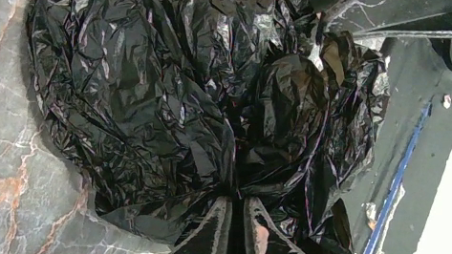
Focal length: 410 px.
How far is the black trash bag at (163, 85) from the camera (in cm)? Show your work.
Actual span ≈ 12.7 cm
Edges: (33, 69), (381, 113)
Apparent span = √((381 - 33)² + (113 - 69)²) = 351 px
Distance = focal length × actual span / apparent span = 410 × 12.7 / 351 = 14.8 cm
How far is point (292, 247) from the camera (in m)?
0.097
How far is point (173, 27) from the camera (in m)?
0.140
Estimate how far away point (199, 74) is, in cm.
14.0
